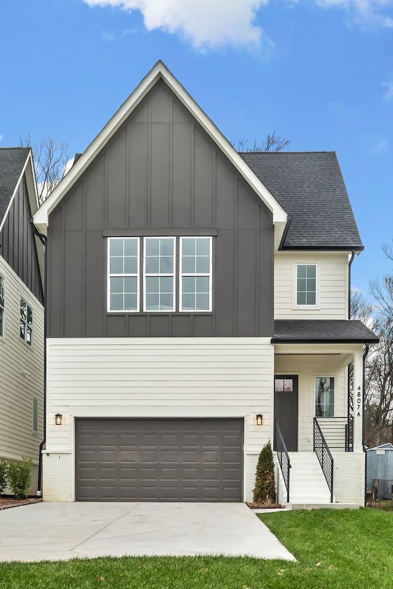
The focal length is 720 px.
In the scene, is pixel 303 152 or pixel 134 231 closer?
pixel 134 231

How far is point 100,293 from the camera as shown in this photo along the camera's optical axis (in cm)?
1674

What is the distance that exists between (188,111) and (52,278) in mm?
5060

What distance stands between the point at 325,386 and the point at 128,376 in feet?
18.0

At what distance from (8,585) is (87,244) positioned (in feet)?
35.9

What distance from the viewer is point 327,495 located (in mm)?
15457

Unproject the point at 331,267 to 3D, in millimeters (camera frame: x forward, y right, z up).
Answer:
(18873, 3529, 706)

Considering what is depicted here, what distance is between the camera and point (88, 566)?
751 cm

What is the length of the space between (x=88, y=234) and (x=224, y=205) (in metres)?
3.27

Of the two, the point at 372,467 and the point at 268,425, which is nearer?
the point at 268,425

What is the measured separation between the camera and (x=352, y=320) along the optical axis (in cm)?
1852

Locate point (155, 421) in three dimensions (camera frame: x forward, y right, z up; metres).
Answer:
(16.64, -0.95, -2.93)

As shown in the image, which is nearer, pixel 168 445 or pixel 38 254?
pixel 168 445

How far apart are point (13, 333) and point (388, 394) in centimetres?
2266

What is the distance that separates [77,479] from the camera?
54.2ft

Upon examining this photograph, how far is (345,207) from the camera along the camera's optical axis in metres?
19.8

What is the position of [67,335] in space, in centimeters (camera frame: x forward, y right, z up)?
(1670, -298, -95)

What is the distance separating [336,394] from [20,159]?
1118 cm

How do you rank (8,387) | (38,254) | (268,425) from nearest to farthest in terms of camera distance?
(268,425)
(8,387)
(38,254)

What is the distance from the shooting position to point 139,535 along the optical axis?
33.3ft

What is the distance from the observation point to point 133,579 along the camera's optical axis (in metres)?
7.08

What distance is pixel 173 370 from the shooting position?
54.4 feet

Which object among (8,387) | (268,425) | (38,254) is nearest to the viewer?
(268,425)
